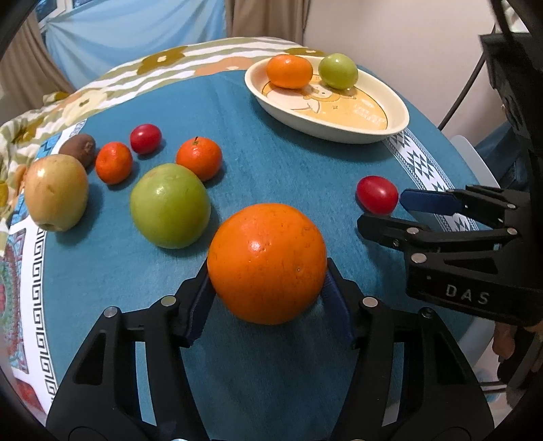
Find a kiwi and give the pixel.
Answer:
(78, 149)

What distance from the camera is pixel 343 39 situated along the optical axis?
814 millimetres

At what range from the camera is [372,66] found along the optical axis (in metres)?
0.745

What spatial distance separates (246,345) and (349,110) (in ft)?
0.846

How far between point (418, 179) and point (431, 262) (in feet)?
0.476

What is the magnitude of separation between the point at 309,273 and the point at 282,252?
0.054 ft

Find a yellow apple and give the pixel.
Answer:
(56, 192)

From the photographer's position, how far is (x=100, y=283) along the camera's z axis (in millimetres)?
113

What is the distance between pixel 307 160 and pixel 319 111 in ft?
0.266

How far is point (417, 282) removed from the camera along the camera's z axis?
7.2 cm

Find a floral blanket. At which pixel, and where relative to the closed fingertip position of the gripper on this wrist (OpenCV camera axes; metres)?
[112,81], offset (-0.787, -0.667, 0.539)

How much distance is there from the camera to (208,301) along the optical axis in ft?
0.297

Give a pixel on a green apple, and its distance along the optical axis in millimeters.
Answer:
(170,205), 103 millimeters

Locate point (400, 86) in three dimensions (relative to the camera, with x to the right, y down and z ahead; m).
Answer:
(0.560, -0.526, 0.655)

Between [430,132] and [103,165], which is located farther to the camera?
[430,132]

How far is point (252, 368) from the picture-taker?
9.7 centimetres

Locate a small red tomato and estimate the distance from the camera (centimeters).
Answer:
(146, 137), 16.2 centimeters

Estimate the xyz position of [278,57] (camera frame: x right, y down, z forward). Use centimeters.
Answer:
(1.0, -18.4, 20.7)

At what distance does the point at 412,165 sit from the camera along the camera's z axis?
0.184m

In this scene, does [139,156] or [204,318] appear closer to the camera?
[204,318]

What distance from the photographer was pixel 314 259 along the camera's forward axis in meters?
0.089

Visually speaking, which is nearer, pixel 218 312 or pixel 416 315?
pixel 416 315
